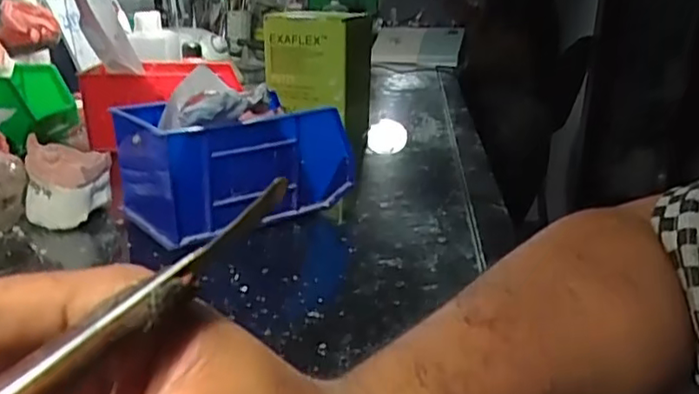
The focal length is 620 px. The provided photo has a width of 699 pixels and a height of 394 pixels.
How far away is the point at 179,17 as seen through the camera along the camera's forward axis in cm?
150.7

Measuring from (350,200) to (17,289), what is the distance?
42.0cm

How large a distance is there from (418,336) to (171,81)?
52.6 cm

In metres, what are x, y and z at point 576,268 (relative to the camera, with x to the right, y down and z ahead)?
(0.098, 0.031, 0.271)

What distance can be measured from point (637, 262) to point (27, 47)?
748 mm

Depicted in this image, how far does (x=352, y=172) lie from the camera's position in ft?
1.777

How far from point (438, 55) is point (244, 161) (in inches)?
40.55

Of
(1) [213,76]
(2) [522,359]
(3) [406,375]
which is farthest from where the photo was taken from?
(1) [213,76]

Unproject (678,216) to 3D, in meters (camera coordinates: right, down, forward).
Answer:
(0.154, 0.009, 0.296)

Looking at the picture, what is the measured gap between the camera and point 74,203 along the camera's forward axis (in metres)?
0.477

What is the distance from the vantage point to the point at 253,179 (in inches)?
18.53

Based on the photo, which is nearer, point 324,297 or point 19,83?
point 324,297

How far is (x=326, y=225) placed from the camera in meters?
0.496

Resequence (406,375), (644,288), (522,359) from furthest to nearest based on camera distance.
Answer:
(644,288), (522,359), (406,375)

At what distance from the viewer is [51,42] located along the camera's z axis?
80.6cm

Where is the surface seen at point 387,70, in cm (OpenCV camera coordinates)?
(8.5, -28.2, 139.4)

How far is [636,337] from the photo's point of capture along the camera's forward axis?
10.20 inches

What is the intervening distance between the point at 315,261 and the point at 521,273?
0.189m

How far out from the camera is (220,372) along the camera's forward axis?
13.9 centimetres

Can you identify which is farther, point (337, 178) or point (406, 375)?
point (337, 178)

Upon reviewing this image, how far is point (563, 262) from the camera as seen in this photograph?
0.274 m

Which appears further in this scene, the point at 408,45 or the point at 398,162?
the point at 408,45

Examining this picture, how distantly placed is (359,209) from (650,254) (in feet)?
0.908
